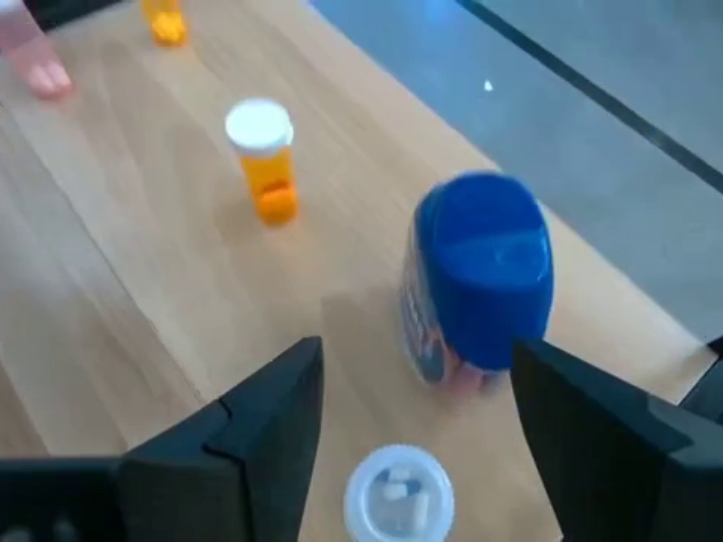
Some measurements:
### With x counting up from the image's left edge, would assigning the blue bottle located at column 478, row 271's x to the orange bottle located at column 259, row 130 by mistake give an x that is too small or too large?
too large

### If this image were displayed normally, would the pink bottle located at column 32, row 60 show up on the left or right half?
left

### Turn the picture a full 360 degrees. Is the orange bottle located at column 259, row 130 now to the left or right of the blue bottle located at column 478, row 271?
left

